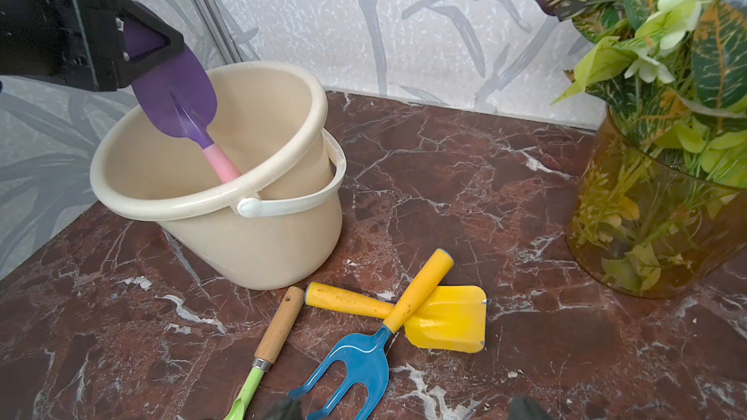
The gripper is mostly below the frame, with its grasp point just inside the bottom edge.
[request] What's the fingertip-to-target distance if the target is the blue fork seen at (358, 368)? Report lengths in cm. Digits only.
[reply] 24.8
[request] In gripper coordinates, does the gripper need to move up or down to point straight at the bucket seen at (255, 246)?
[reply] down
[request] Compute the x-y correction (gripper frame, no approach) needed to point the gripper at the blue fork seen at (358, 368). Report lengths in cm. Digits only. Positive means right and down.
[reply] [-4.8, 17.6]
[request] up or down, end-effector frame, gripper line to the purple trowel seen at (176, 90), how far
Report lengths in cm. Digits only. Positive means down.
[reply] -6.5
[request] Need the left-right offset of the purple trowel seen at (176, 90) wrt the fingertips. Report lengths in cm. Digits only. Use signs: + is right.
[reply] -21.8
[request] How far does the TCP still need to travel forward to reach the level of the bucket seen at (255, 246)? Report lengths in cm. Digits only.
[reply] 21.1
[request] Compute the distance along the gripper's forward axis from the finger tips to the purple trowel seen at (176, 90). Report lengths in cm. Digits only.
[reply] 25.9
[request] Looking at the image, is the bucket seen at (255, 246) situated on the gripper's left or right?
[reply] left
